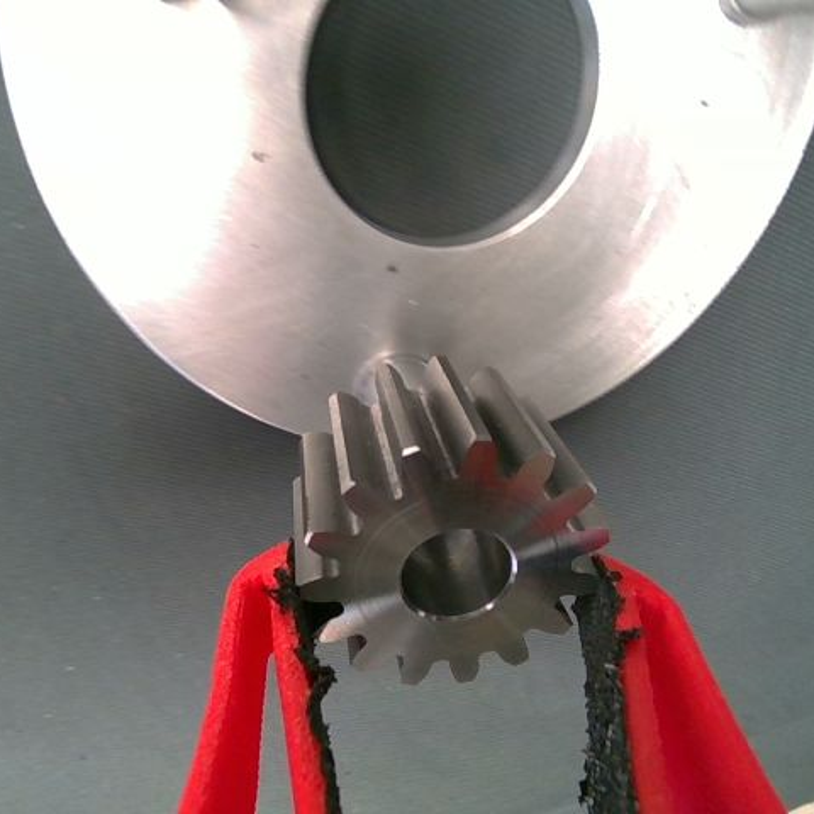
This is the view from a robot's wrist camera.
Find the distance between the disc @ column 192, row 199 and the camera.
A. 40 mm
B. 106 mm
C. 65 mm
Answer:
B.
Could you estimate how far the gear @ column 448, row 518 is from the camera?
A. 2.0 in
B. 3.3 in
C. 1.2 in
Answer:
B.
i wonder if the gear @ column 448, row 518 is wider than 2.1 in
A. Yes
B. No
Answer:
B.
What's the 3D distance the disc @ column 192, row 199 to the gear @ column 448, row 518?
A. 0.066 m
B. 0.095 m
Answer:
A.
